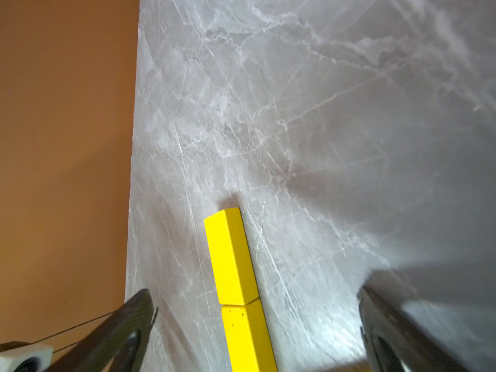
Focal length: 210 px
Give me the in-plane correction for aiming the gripper at the yellow corner block at 245,324.
=> Go 0.3 inches to the left and 2.0 inches down.
Give the along-axis distance from the fingertip plane to the yellow corner block at 245,324.
=> Something like 0.8 inches.
